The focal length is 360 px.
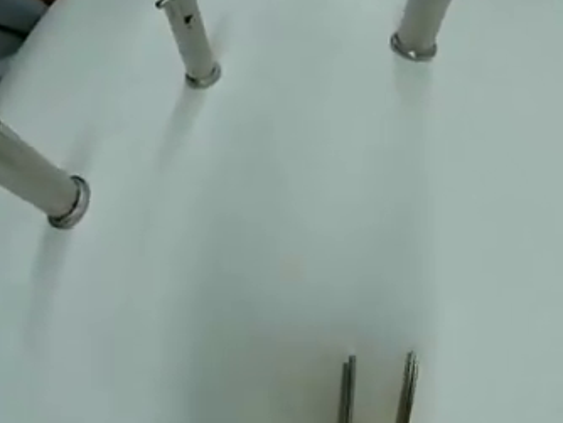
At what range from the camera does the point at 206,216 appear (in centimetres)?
14.5

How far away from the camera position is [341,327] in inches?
4.89

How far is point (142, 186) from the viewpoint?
0.505ft

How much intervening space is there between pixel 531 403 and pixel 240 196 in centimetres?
15.0

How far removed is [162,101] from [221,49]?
0.04 m

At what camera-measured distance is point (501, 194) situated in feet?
0.46

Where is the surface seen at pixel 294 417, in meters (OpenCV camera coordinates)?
(0.003, 0.073, 0.113)

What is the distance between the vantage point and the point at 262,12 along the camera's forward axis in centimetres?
19.5

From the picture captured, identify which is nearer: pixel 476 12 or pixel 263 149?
pixel 263 149

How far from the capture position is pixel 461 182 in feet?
0.47

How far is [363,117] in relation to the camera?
158 mm

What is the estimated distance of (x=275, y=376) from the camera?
11.9 cm

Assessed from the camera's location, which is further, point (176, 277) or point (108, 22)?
point (108, 22)

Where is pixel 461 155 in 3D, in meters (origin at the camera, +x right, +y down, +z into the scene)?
(0.080, -0.029, 0.148)

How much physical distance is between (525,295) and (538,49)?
0.574ft

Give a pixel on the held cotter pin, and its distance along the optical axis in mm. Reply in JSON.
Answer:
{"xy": [349, 405], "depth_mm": 113}

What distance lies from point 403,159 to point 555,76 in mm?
139

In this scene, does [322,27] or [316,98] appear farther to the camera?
[322,27]
